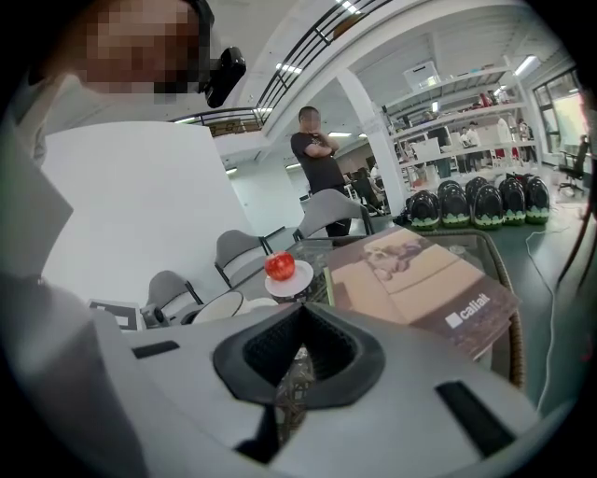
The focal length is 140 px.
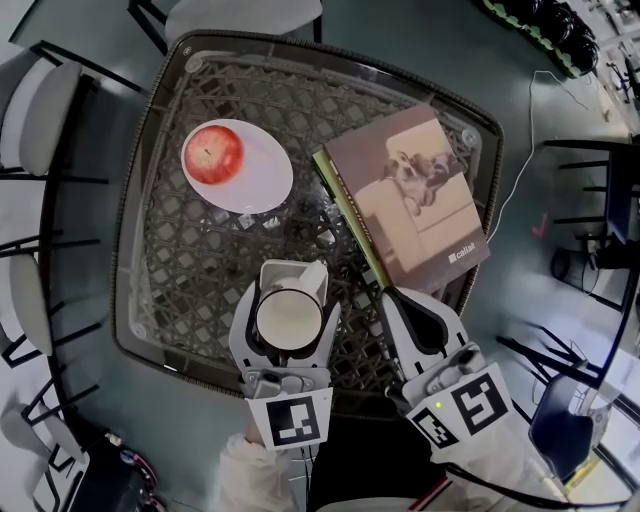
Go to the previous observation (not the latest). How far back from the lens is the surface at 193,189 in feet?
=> 3.7 feet
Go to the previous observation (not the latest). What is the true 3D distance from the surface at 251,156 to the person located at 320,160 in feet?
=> 10.8 feet
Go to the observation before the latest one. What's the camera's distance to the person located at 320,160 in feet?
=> 3.7 feet
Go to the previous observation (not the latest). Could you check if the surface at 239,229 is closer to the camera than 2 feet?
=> no
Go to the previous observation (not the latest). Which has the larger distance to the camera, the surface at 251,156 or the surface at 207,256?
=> the surface at 251,156
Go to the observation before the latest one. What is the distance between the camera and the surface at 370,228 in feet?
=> 2.7 feet
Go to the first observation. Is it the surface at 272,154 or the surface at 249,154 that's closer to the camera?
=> the surface at 249,154
